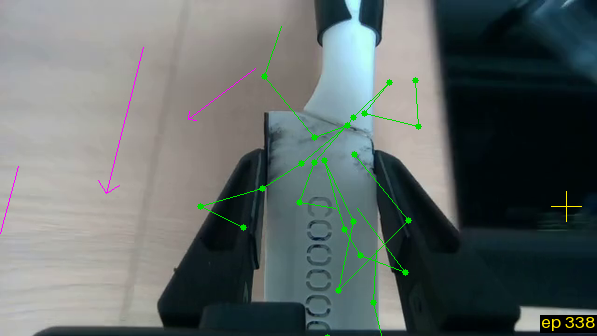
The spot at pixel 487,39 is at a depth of 23.8 cm.
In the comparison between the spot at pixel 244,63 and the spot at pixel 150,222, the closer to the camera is the spot at pixel 150,222.
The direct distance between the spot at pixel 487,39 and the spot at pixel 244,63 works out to 19.3 cm.
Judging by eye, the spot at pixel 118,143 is 20.9 cm from the camera.
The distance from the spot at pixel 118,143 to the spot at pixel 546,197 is 29.2 cm.
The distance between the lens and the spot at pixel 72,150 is 20.7 cm.
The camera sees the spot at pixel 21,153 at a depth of 20.6 cm.
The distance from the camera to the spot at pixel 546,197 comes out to 19.9 cm.
